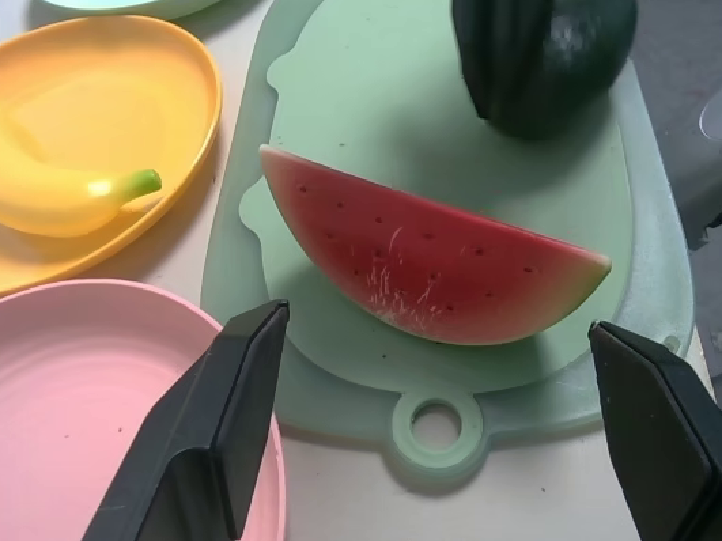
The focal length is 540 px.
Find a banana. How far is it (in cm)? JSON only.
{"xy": [31, 196], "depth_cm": 23.2}
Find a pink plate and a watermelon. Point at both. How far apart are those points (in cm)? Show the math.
Pink plate: pixel (64, 363), depth ~ 20.8 cm
Watermelon: pixel (452, 275), depth ~ 15.9 cm
Difference across the image ~ 14.9 cm
Depth difference = 20.8 - 15.9 = 4.9 cm
Straight-line distance = sqrt(difference across the image**2 + depth difference**2) = sqrt(14.9**2 + 4.9**2) = 15.7 cm
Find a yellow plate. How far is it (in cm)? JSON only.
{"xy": [116, 94], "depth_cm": 30.4}
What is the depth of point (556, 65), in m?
0.21
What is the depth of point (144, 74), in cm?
30.6
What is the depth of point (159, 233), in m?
0.25
